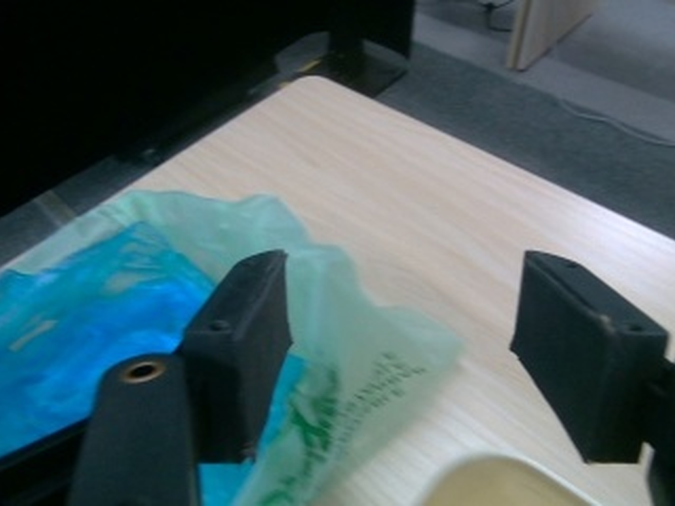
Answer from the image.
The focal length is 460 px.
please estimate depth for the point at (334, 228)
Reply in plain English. Around 0.39 m.
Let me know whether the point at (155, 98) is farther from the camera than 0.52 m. Yes
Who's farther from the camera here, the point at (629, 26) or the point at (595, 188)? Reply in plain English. The point at (629, 26) is more distant.
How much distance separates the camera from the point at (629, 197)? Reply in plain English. Roughly 1.20 m.
